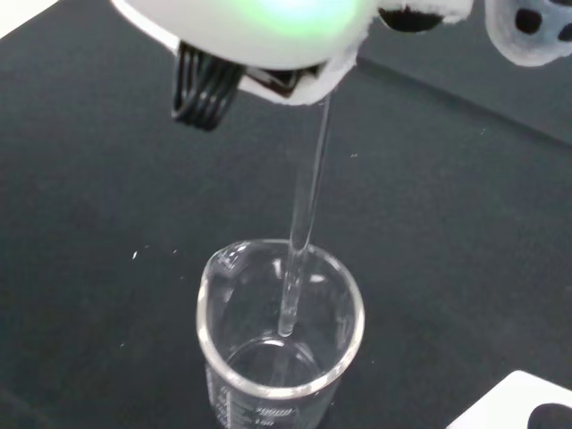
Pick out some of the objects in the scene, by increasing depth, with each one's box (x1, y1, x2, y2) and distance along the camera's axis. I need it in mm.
- white plastic part: [448, 371, 572, 429]; 218 mm
- clear glass beaker: [197, 240, 365, 429]; 298 mm

